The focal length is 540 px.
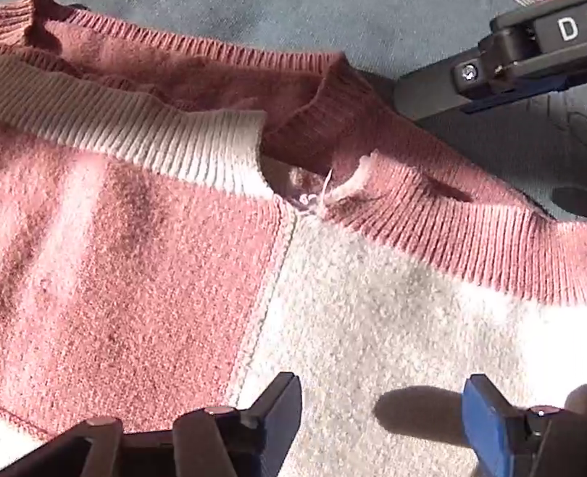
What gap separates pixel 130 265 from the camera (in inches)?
7.73

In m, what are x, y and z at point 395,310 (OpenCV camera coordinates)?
(0.038, 0.027, 0.199)

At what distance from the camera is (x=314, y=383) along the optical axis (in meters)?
0.185

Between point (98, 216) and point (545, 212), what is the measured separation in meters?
0.207

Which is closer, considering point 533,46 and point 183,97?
point 533,46

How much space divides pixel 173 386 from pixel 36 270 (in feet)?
0.234

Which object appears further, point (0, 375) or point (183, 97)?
point (183, 97)

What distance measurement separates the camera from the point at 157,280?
196 millimetres

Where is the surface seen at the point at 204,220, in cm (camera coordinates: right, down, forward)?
(-3.4, -0.7, 20.7)

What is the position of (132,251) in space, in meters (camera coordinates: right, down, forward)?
(-0.061, 0.005, 0.198)

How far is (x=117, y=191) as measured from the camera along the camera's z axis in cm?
20.7

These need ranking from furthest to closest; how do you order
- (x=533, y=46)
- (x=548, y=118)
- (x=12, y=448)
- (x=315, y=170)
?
(x=548, y=118)
(x=315, y=170)
(x=12, y=448)
(x=533, y=46)

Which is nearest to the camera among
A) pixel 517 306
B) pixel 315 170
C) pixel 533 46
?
pixel 533 46

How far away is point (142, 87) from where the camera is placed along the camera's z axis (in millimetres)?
241

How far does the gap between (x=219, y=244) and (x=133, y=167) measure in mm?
49

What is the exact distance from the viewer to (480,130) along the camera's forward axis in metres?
0.270

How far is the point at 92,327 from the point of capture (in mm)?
186

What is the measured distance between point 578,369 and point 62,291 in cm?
20.5

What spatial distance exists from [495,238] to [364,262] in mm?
60

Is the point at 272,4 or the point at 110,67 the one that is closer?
the point at 110,67

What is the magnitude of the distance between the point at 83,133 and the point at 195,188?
0.193ft

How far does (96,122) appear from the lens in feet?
0.724

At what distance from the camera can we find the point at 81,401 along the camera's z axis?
0.177 m
